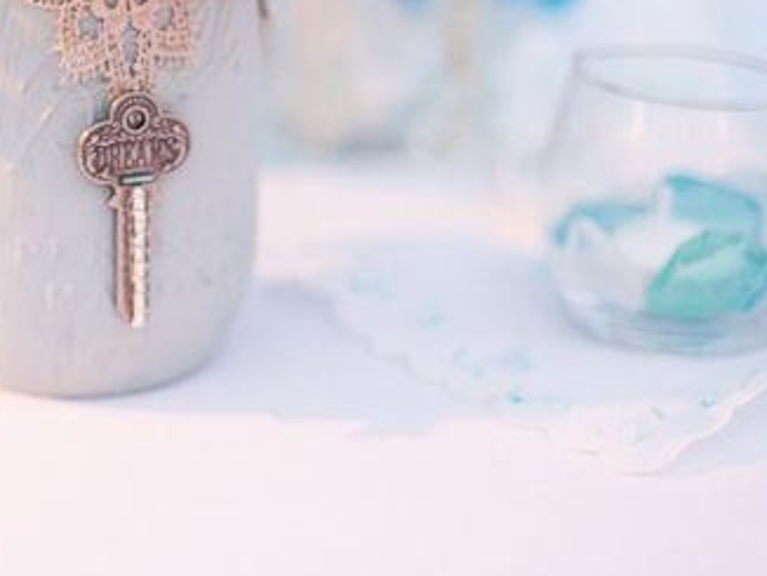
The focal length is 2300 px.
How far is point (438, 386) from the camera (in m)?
0.551
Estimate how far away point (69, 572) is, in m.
0.480
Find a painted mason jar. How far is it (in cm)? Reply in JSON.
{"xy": [71, 106], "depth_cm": 51.7}
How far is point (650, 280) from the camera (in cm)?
56.1
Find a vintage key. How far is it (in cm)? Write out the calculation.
Location: (132, 182)
Edge pixels: (132, 323), (135, 90)
Size in pixels = sqrt((135 - 132)**2 + (323 - 90)**2) = 233 px
Real size ~ 5.3 cm
Distance = focal length * real size / size in pixels = 2300 * 5.3 / 233 = 52.3 cm
